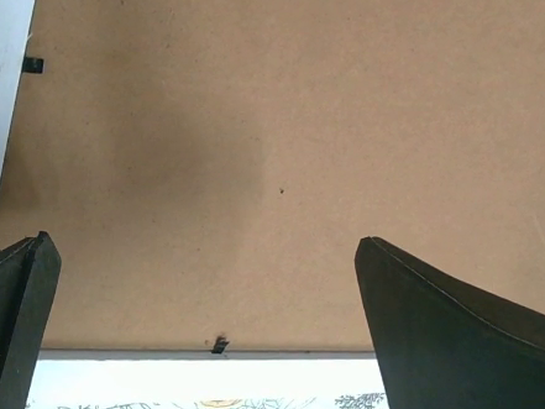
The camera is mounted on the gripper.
Q: How far back from the lens is the spot at pixel column 203, row 236?
[a] 0.191 meters
[b] 0.349 meters
A: [a] 0.191 meters
Q: Tell me how far into the scene the spot at pixel column 287, row 277 sits, measured from the camera.
[a] 0.433 meters
[b] 0.214 meters
A: [b] 0.214 meters
Q: Find the distance between the spot at pixel column 158, row 337 and the spot at pixel column 29, row 126.
[a] 0.063 meters
[b] 0.042 meters
[c] 0.093 meters
[d] 0.139 meters
A: [c] 0.093 meters
Q: is the camera less than 0.2 meters away from the spot at pixel column 335, row 326
[a] Yes
[b] No
A: [b] No
Q: Is the spot at pixel column 29, row 126 less than 0.11 meters out from the lens?
[a] No
[b] Yes
A: [a] No
